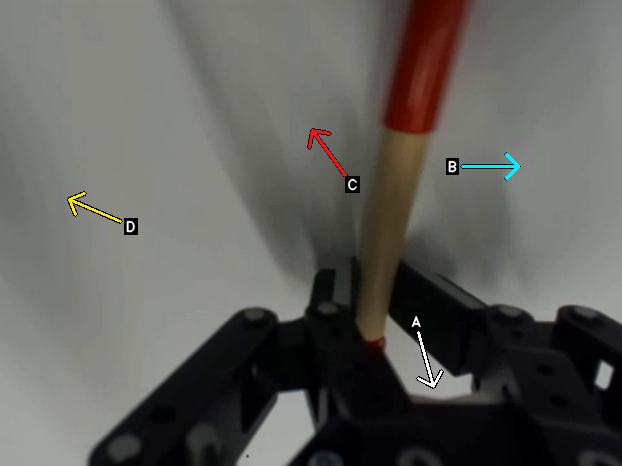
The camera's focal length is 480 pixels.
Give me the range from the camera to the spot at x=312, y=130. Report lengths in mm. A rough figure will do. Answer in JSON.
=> {"estimate_mm": 150}
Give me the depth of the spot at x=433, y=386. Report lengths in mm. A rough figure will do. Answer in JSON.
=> {"estimate_mm": 132}
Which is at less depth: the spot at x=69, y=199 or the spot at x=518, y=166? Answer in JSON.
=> {"estimate": "spot at x=518, y=166"}
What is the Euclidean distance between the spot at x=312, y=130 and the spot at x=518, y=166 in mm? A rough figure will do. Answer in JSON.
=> {"estimate_mm": 63}
